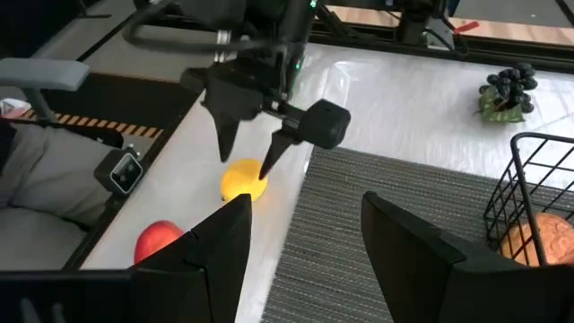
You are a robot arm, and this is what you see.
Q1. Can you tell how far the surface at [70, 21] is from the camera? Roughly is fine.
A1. 2.74 meters

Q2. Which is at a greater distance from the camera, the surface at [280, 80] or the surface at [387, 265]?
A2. the surface at [280, 80]

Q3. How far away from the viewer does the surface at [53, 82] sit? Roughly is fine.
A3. 0.76 meters

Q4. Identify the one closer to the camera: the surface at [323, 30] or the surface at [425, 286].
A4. the surface at [425, 286]

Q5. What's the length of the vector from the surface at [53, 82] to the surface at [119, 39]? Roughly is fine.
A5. 2.12 meters

